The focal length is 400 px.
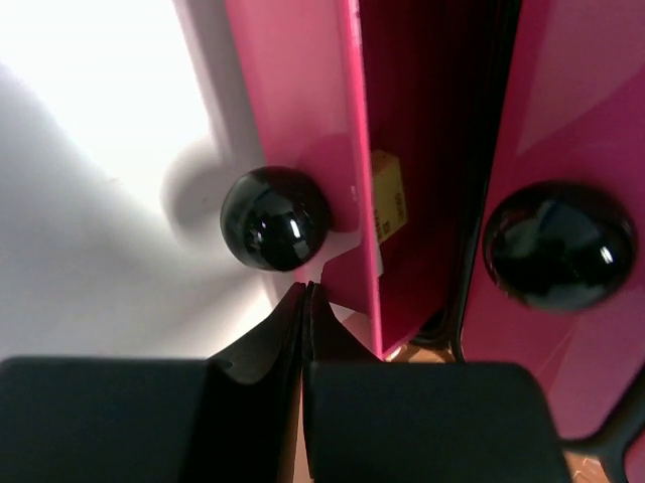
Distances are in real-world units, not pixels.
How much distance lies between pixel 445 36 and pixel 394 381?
141 millimetres

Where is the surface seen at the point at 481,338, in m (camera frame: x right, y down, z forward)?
(0.059, 0.034, 0.146)

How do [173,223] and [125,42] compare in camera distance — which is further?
[173,223]

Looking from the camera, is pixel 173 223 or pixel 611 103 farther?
pixel 173 223

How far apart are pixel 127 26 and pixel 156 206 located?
0.049 metres

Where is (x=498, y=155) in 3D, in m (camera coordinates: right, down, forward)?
(0.045, -0.024, 0.102)

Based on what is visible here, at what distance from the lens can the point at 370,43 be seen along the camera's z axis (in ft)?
0.416

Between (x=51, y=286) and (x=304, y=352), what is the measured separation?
79 mm

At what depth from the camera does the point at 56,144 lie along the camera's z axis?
98 mm

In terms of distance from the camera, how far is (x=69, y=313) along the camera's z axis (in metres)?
0.119

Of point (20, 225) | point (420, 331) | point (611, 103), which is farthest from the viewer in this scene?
point (420, 331)

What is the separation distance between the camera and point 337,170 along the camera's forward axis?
10.1cm

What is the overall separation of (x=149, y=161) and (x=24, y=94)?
3.2cm

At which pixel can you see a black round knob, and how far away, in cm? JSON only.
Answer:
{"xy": [274, 218], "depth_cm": 10.3}

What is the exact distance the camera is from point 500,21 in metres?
0.089

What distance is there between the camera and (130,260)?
0.406 ft

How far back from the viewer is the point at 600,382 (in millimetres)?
114

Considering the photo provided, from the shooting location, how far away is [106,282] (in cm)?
12.2
